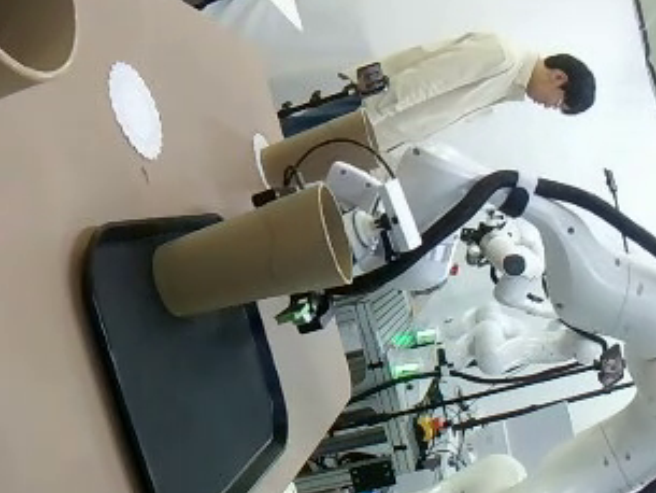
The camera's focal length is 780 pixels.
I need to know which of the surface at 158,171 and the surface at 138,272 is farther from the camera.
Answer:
the surface at 158,171
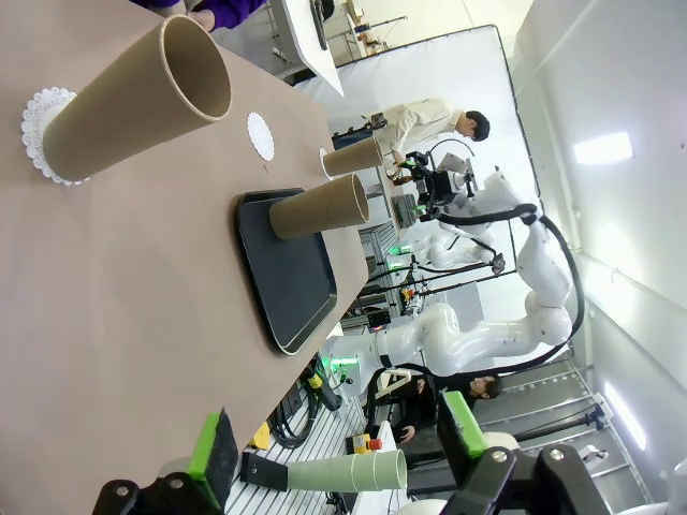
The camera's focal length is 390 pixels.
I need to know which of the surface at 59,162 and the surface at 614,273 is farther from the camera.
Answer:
the surface at 614,273
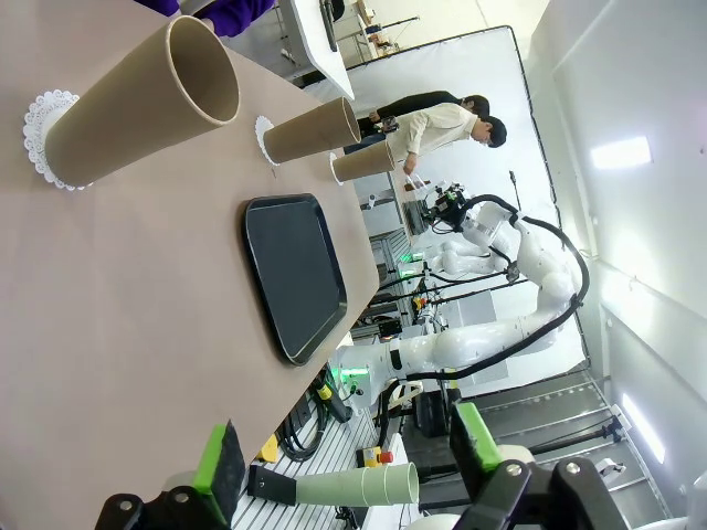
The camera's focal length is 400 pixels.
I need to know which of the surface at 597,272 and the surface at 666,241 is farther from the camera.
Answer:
the surface at 597,272
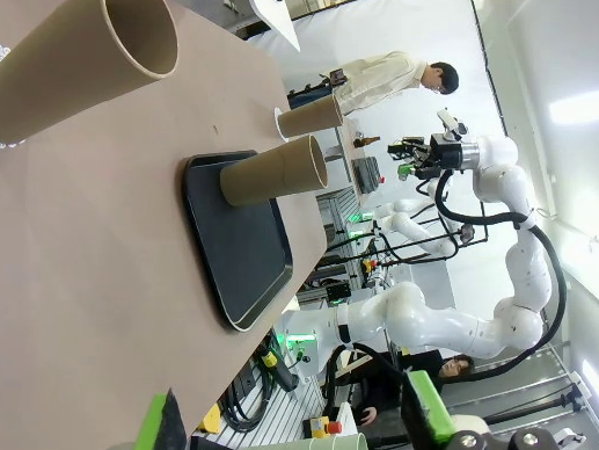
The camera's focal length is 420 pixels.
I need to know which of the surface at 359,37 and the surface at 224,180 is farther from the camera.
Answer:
the surface at 359,37
